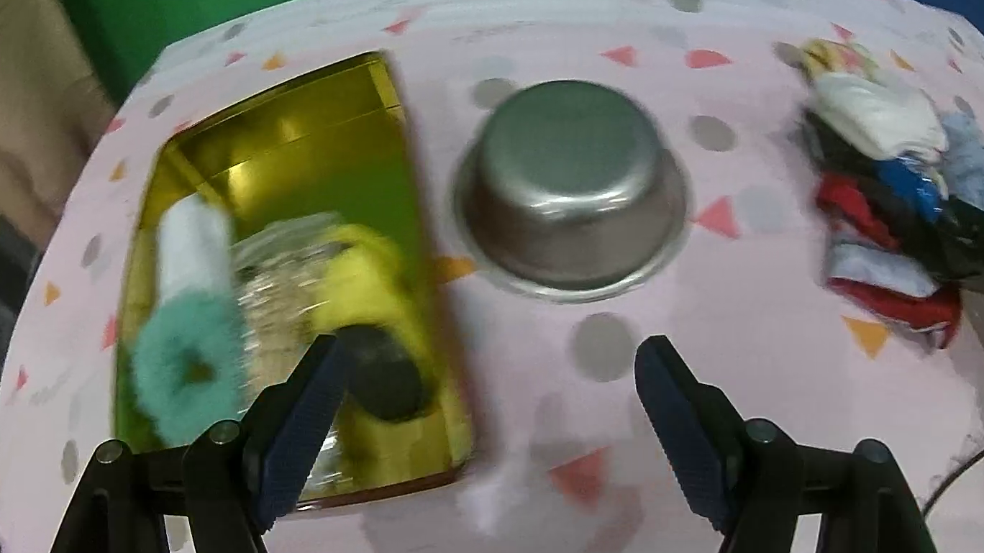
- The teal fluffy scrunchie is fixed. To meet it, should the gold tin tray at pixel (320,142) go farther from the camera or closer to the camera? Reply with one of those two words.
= closer
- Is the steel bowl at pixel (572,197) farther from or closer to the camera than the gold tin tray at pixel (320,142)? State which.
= closer
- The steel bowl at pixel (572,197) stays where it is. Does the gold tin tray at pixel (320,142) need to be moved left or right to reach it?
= right
